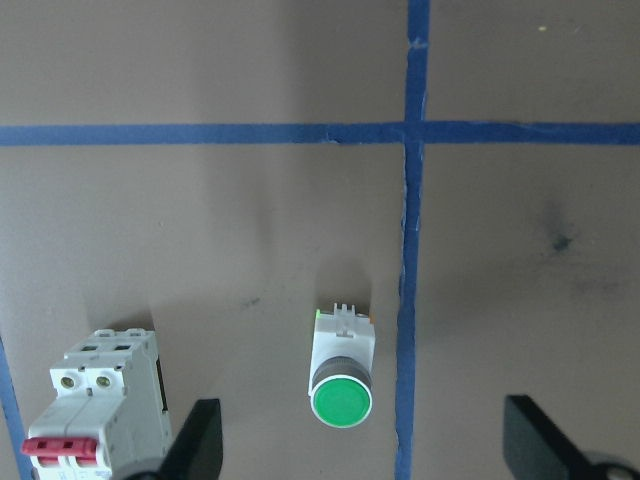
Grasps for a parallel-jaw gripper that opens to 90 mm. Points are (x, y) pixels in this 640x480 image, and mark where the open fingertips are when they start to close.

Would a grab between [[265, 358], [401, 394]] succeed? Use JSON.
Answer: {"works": true}

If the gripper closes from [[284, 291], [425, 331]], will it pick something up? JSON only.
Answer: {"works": false, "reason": "slips"}

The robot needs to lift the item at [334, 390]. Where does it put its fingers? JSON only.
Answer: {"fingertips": [[289, 355], [393, 362]]}

